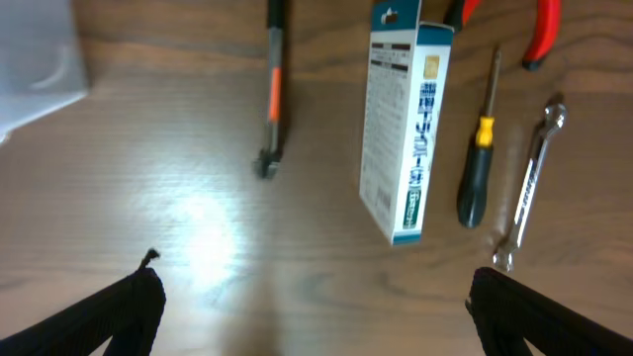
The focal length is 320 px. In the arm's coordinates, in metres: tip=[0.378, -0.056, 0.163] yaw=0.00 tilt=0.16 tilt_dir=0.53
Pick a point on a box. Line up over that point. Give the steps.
Box: at (409, 44)
Where the gripper would land: (285, 146)
Offset right in the image ≈ 0.065 m
Offset up in the image ≈ 0.074 m
Image right, in the arm's axes = (cos(yaw), sin(yaw)) = (cos(0.00), sin(0.00)) = (1.000, 0.000)
Image up, in the arm's axes = (-sin(yaw), cos(yaw)) = (0.000, 1.000)
Move = offset right · image right + offset up · image up = 0.065 · (1.000, 0.000) + 0.074 · (0.000, 1.000) = (0.065, 0.074) m
Target = tip + move = (0.378, -0.056) + (0.065, 0.074) = (0.443, 0.018) m
Length of the move = √(0.065² + 0.074²) = 0.098 m
Lined up already (within 0.02 m)? 0.098 ≥ 0.02, so no
